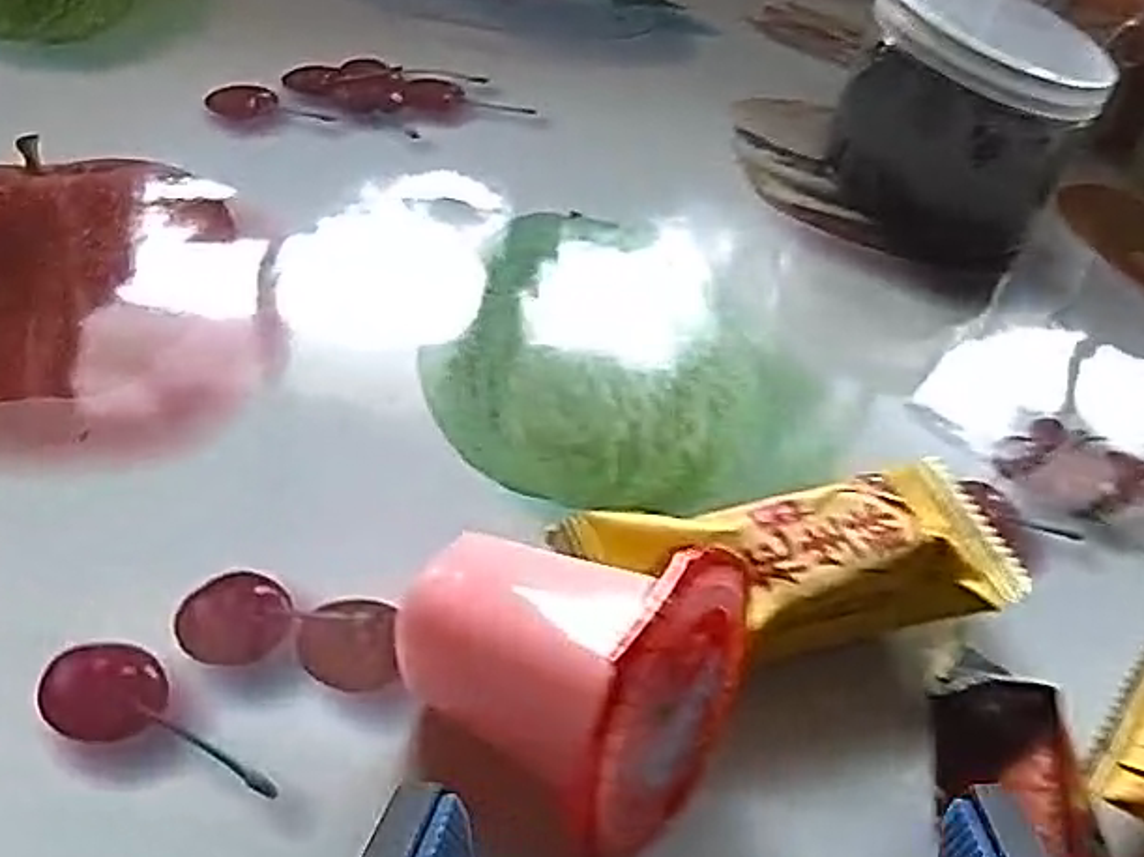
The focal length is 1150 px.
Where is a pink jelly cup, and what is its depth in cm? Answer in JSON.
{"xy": [603, 682], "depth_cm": 14.1}
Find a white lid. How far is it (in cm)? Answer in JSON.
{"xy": [987, 40], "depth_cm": 27.5}
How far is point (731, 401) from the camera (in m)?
0.241
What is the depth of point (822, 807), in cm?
18.4
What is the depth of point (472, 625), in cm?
15.5
